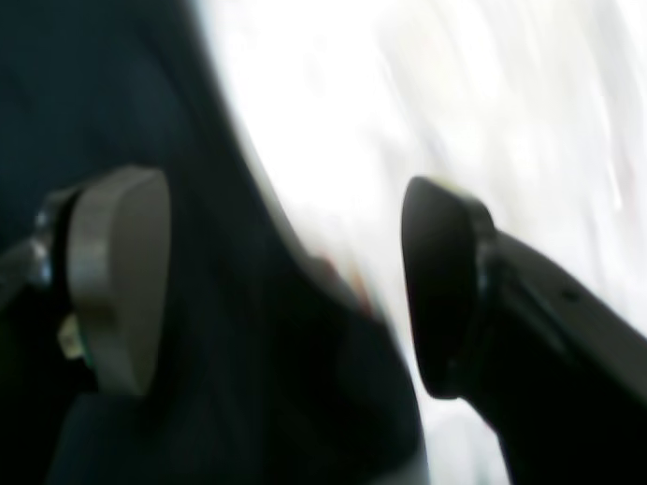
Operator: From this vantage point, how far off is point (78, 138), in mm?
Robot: About 197 millimeters.
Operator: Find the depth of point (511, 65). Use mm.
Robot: About 187 millimeters.
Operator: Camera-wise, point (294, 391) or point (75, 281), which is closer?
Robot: Point (75, 281).
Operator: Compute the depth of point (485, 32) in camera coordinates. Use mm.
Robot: About 187 millimeters.
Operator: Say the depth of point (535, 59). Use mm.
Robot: About 186 millimeters.
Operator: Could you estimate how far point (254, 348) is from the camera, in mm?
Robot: About 200 millimeters.
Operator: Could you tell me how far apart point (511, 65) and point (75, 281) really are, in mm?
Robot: About 165 millimeters.
